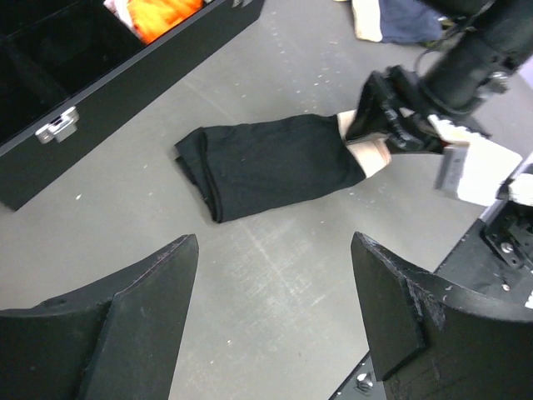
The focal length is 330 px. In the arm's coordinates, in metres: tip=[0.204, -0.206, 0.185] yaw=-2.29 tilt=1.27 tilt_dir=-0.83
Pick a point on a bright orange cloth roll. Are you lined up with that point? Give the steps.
Bright orange cloth roll: at (154, 17)
Spot straight below the gripper: (216, 285)
Error right in the image ≈ -0.083 m
Error up in the image ≈ 0.229 m
Image right, in the arm's axes = (cos(yaw), sin(yaw)) = (cos(-2.29), sin(-2.29)) = (-0.659, -0.752)
Image up, in the arm's axes = (-sin(yaw), cos(yaw)) = (0.752, -0.659)
Move = error right * image right + error up * image up = -0.083 * (-0.659, -0.752) + 0.229 * (0.752, -0.659) = (0.227, -0.088) m
New position = tip + move = (0.204, -0.206) + (0.227, -0.088) = (0.431, -0.294) m
Length of the move = sqrt(0.227^2 + (-0.088)^2) = 0.243 m
Lined up (within 0.02 m)? 0.243 >= 0.02, so no
